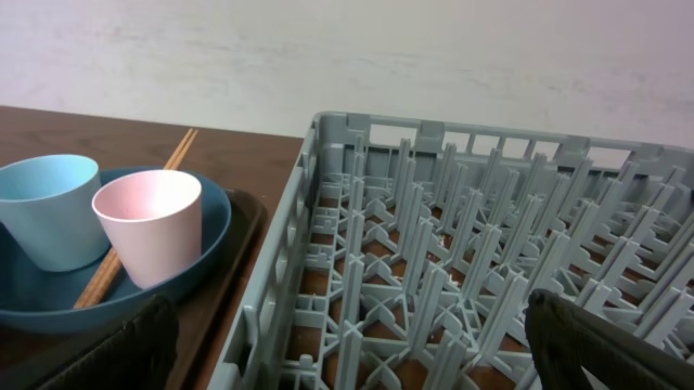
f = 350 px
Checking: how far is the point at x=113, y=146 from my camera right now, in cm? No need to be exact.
About 53cm from the camera.

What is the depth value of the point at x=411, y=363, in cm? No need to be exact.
26cm, roughly.

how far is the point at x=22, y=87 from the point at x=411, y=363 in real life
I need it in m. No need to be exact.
Approximately 0.78m.

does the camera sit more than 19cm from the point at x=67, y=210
yes

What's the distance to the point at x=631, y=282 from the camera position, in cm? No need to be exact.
It's roughly 34cm from the lens.

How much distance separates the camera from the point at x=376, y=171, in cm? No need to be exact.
The camera is 48cm from the point at x=376, y=171.

